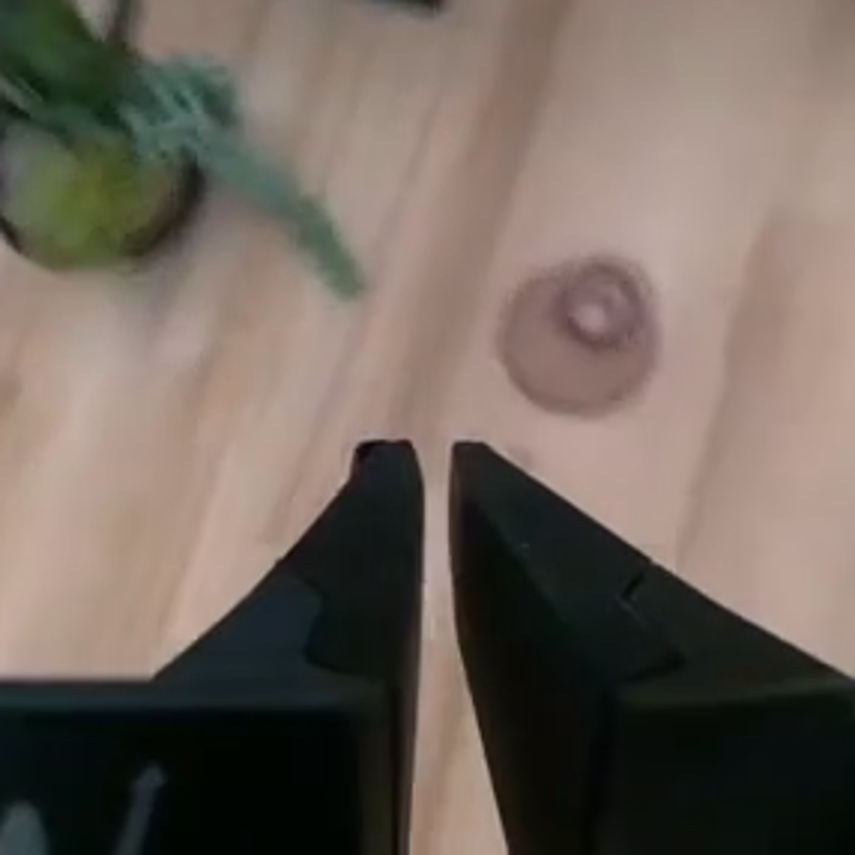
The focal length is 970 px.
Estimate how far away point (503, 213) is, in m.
0.45
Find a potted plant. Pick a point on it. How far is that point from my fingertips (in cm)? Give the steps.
Where the fingertips would meet: pixel (438, 496), depth ≈ 11.0 cm
Potted plant: pixel (112, 127), depth ≈ 39.9 cm
Forward = object depth - fingertip depth = 39.9 - 11.0 = 28.9 cm
Right of the fingertips ≈ -10.8 cm
Down from the fingertips ≈ -10.1 cm
Distance = √(forward² + right² + down²) = √(28.9² + (-10.8)² + (-10.1)²) = 32.5 cm
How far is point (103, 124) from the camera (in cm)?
39.8
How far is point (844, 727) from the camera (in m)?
0.04
